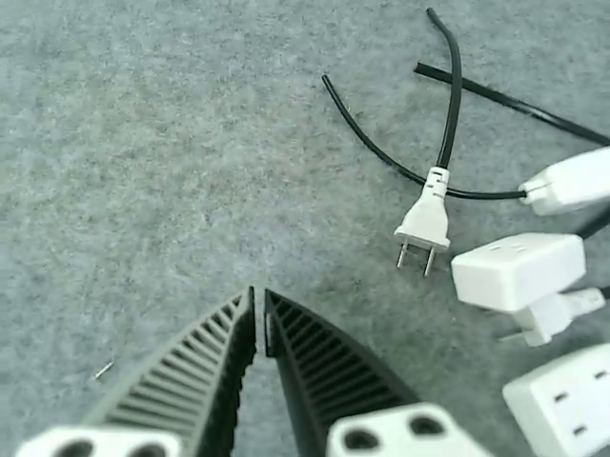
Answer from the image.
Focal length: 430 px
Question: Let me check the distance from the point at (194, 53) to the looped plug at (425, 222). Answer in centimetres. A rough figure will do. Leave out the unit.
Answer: 12

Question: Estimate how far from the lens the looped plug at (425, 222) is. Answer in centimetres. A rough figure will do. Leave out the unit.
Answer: 16

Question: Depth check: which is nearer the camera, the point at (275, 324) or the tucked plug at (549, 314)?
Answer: point at (275, 324)

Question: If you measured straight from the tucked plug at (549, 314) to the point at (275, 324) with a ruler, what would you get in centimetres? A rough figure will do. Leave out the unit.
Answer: 9

